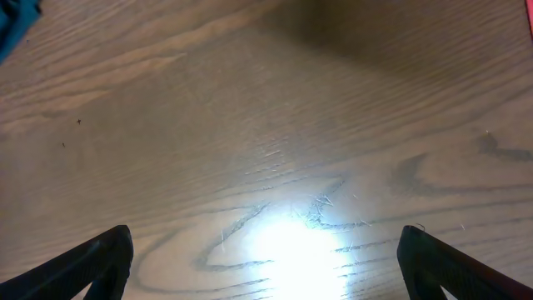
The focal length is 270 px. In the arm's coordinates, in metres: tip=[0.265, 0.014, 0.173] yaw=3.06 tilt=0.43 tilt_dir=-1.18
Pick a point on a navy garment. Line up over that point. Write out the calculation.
Navy garment: pixel (13, 22)
Going straight down, the gripper lands at: (301, 173)
Offset right in the image ≈ -0.361 m
Offset up in the image ≈ 0.180 m
Image right, in the arm's axes = (cos(yaw), sin(yaw)) = (cos(3.06), sin(3.06)) = (-0.997, 0.082)
Image up, in the arm's axes = (-sin(yaw), cos(yaw)) = (-0.082, -0.997)
Move = offset right × image right + offset up × image up = -0.361 × (-0.997, 0.082) + 0.180 × (-0.082, -0.997) = (0.345, -0.209) m
Target = tip + move = (0.265, 0.014) + (0.345, -0.209) = (0.610, -0.195) m
Distance to move = √(0.345² + (-0.209)²) = 0.403 m
Already lined up (within 0.02 m)? 0.403 ≥ 0.02, so no
